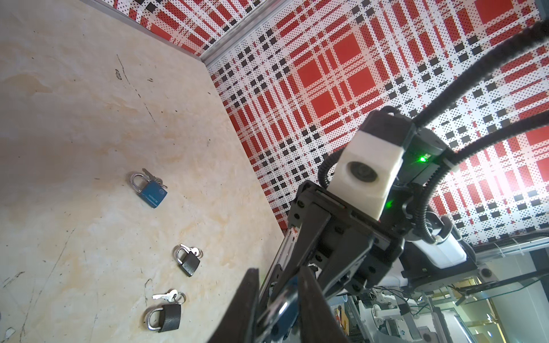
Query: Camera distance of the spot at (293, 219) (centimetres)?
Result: 20.4 centimetres from the camera.
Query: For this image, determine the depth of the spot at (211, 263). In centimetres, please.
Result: It's about 40.8 centimetres away.
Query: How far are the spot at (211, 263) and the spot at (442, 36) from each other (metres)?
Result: Straight line: 0.866 metres.
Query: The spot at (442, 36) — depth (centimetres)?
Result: Roughly 58.3 centimetres from the viewpoint.
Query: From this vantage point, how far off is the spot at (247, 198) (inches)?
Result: Maybe 25.0 inches.
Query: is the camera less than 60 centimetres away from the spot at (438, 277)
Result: Yes.
